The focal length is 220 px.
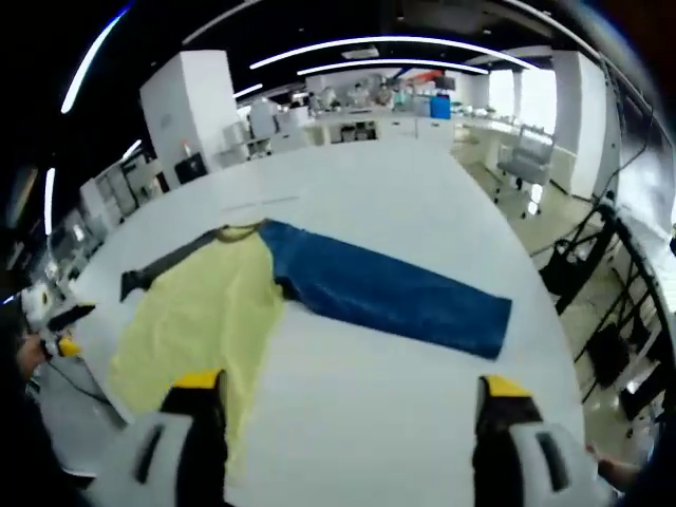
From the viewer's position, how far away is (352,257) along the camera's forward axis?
0.330m

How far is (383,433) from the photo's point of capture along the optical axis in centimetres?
15.8

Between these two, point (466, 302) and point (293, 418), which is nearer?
point (293, 418)

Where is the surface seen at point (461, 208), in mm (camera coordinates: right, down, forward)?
(234, -129, 403)

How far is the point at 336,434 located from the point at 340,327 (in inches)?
4.74

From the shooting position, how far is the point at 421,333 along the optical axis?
22.7cm

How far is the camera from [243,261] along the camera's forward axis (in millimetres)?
358

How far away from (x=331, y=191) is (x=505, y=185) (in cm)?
269.8

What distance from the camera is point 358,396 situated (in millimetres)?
188

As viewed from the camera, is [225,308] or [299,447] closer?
[299,447]

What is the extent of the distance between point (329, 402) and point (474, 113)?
5.701 metres

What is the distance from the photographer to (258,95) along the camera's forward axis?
4483 millimetres

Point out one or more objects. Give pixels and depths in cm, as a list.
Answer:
- dark grey sleeve (164, 262): 41.9 cm

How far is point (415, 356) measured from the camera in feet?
0.687

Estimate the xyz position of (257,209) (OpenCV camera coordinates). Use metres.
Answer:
(-0.231, -0.157, 0.516)

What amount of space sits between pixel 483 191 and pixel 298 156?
0.760 meters

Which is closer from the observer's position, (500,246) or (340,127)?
(500,246)

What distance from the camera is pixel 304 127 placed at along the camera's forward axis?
1.950 metres
